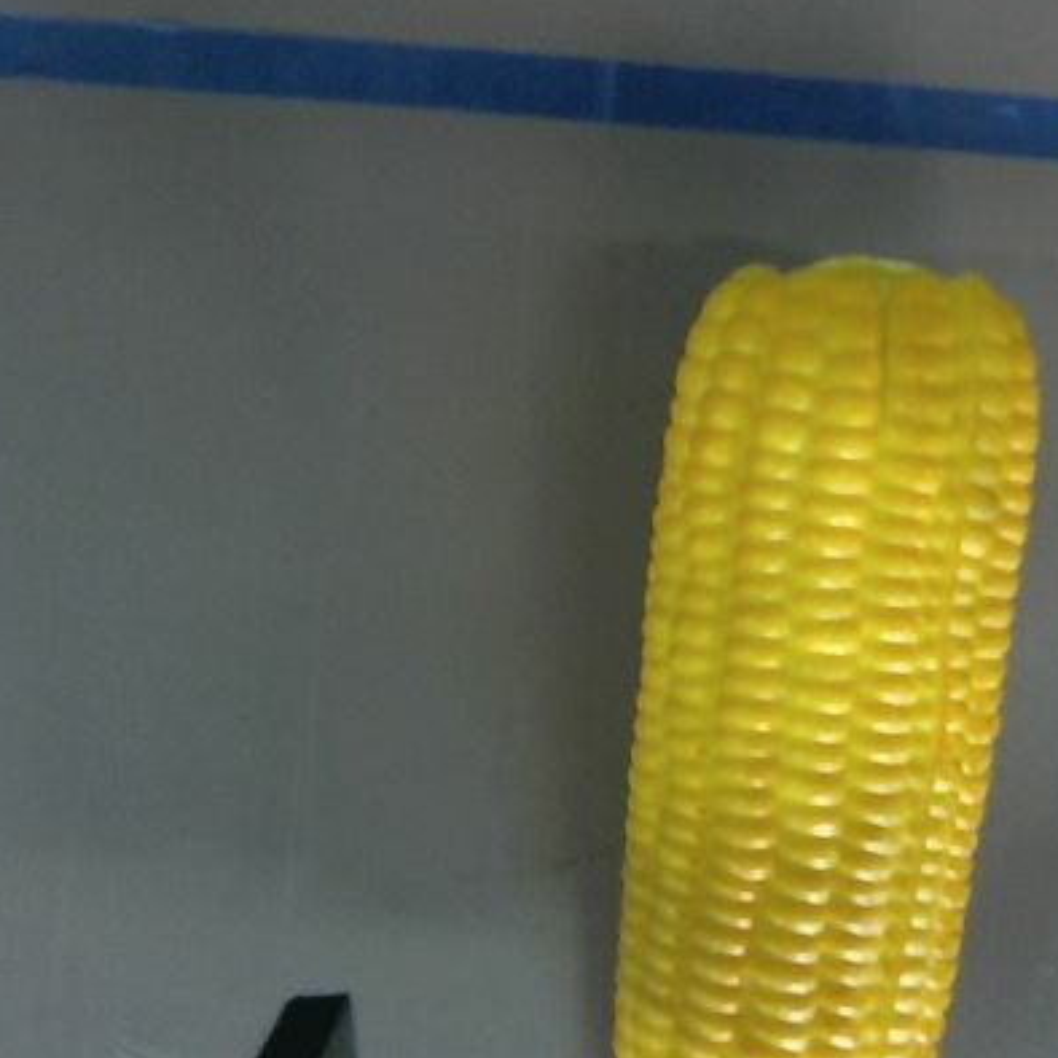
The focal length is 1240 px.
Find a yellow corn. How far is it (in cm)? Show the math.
Position in the image: (844, 500)
Endpoints: (637, 725), (990, 764)
Size in the image = √((990 - 637)² + (764 - 725)²) = 355 px
Physical size ≈ 4.7 cm
Depth = focal length × physical size / size in the image = 1240 × 4.7 / 355 = 16.4 cm
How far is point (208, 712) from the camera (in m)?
0.197
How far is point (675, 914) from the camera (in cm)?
16.4
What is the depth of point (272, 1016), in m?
0.200
